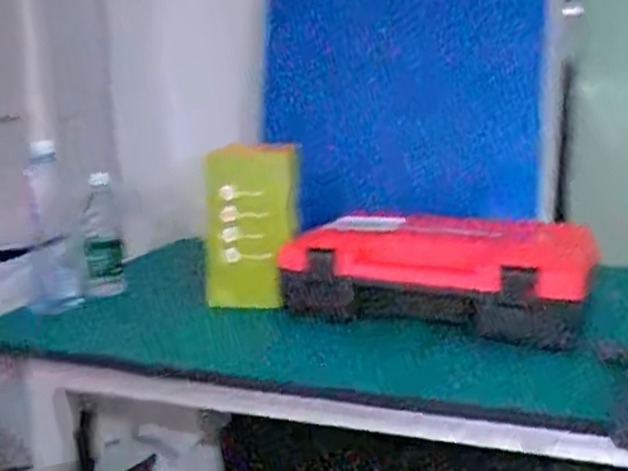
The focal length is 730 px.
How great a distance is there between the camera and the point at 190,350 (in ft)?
3.355

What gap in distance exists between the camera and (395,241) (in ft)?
3.087

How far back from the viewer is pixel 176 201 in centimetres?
113.7

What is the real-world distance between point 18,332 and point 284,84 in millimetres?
495

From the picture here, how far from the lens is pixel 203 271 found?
1004 mm

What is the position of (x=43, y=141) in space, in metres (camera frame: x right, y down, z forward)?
(-0.344, -0.120, 0.914)

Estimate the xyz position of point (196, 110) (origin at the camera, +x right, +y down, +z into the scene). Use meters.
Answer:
(-0.161, -0.172, 0.998)

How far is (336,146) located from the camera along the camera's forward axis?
108.3 centimetres

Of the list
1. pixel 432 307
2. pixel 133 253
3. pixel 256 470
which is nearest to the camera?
pixel 432 307

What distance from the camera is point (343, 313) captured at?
36.86 inches

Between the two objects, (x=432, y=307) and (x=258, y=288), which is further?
(x=258, y=288)

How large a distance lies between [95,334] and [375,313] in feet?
1.307

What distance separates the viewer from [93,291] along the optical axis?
3.311 feet

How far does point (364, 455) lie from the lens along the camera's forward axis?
4.646 ft

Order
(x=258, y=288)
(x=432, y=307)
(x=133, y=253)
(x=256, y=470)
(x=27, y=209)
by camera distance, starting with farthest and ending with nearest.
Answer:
(x=256, y=470), (x=133, y=253), (x=27, y=209), (x=258, y=288), (x=432, y=307)

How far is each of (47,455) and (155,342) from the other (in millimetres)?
212

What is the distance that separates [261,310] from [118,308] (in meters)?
0.208

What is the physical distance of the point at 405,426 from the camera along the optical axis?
0.744 meters

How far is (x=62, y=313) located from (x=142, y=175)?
228 millimetres

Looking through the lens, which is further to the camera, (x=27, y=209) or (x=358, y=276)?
(x=27, y=209)

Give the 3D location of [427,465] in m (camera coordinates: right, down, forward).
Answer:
(0.223, 0.454, 1.451)

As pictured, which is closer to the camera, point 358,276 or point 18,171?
point 358,276

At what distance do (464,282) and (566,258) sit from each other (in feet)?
0.408
